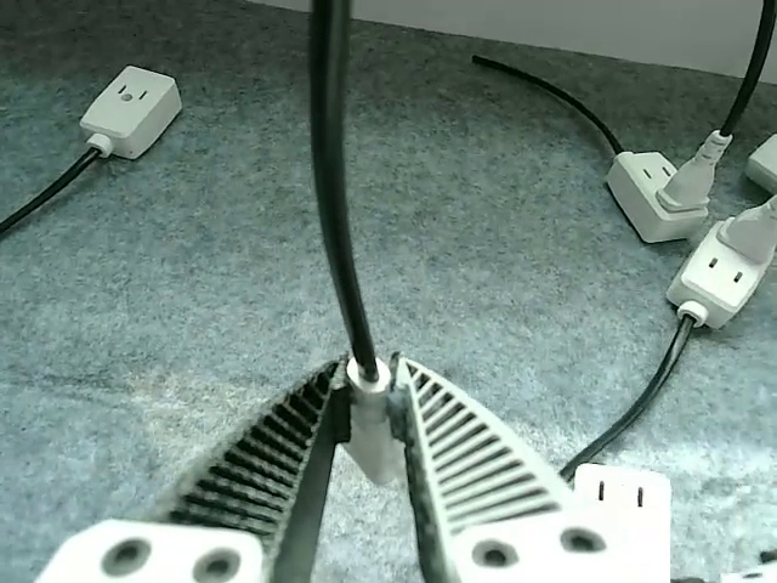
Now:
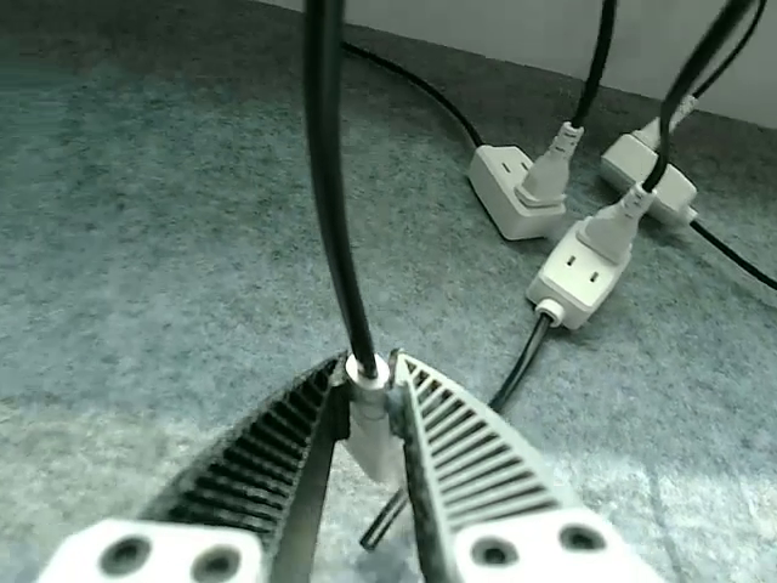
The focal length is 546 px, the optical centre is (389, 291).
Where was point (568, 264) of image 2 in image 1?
[710, 265]
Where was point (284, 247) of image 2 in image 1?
[440, 253]
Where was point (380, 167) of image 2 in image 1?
[521, 176]
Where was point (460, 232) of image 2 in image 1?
[600, 236]
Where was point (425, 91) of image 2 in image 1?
[563, 100]
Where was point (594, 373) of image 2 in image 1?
[735, 370]
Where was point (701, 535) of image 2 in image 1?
out of view
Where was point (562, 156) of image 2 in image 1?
[709, 162]
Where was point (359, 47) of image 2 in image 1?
[500, 64]
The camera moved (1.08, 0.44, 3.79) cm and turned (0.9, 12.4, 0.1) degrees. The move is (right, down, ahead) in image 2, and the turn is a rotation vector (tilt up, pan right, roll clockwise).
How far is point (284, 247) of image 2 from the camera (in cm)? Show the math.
In image 1: (440, 253)
Lens distortion: small
Corrected for the turn = (440, 253) rotated by (-0.9, -12.4, -0.1) degrees = (321, 262)
Disparity in x = 321 - 284 = 37 px
Pixels from centre = 321 - 389 = -68 px
Depth = (focal length * move right - pixels from centre * move ahead) / disparity = (546 * 1.08 - (-68) * 3.79) / 37 = (589.68 - (-257.72)) / 37 = 847.4 / 37 = 22.9 cm
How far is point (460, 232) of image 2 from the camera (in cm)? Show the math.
In image 1: (600, 236)
Lens distortion: small
Corrected for the turn = (600, 236) rotated by (-0.9, -12.4, -0.1) degrees = (473, 247)
Disparity in y = 247 - 232 = 15 px
Pixels from centre = 247 - 291 = -44 px
Depth = (focal length * move down - pixels from centre * move ahead) / disparity = (546 * 0.44 - (-44) * 3.79) / 15 = (240.24 - (-166.76)) / 15 = 407 / 15 = 27.1 cm
